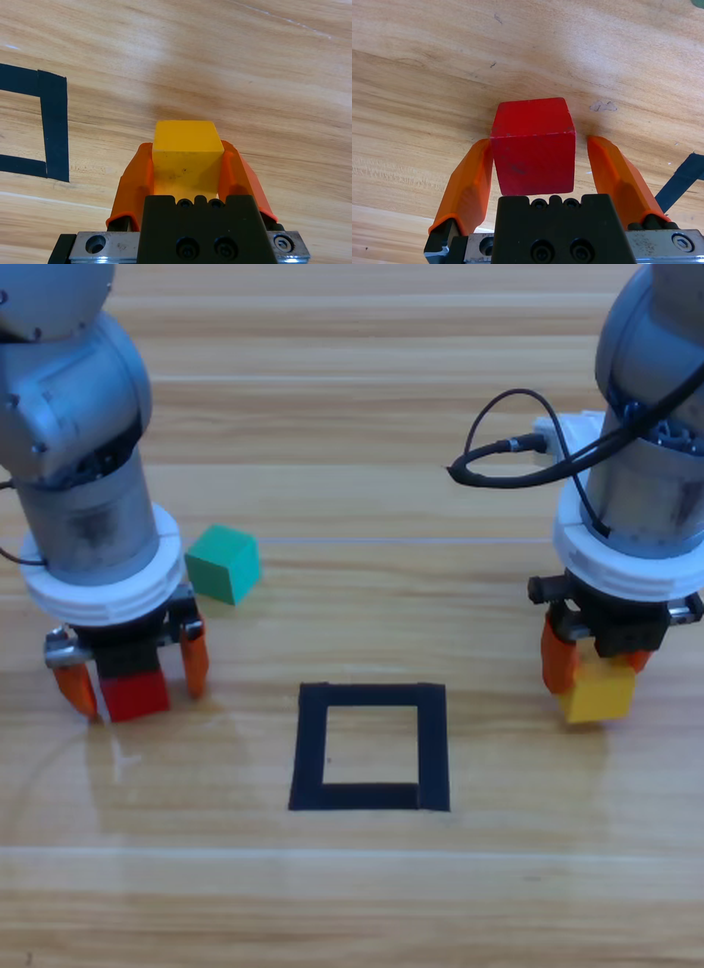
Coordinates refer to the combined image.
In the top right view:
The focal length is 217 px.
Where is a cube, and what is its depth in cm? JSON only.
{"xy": [533, 146], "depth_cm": 10.0}
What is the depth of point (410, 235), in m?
0.212
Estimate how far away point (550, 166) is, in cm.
10.7
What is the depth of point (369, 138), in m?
0.150
